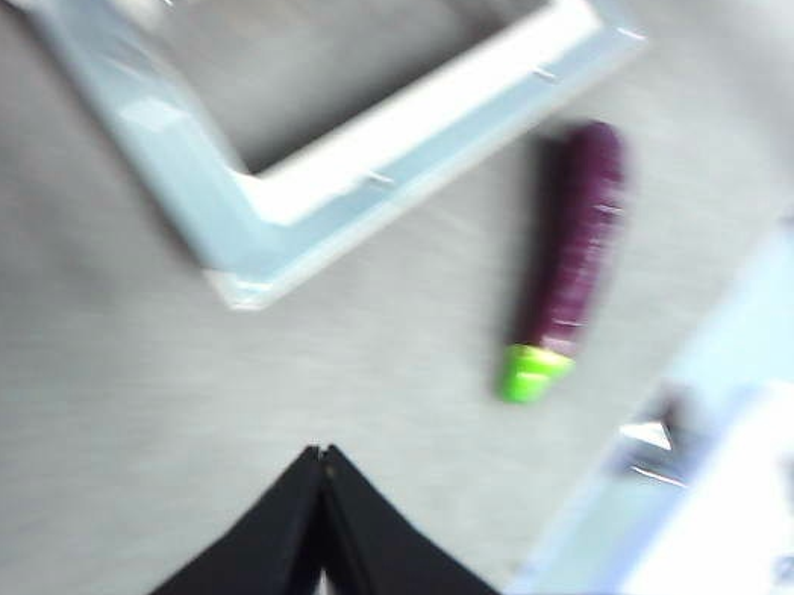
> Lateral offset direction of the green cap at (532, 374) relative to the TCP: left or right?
right
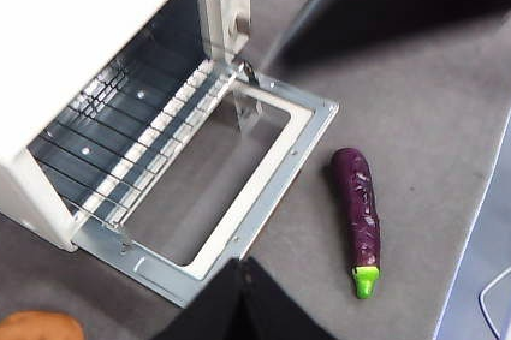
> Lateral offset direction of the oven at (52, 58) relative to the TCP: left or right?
left
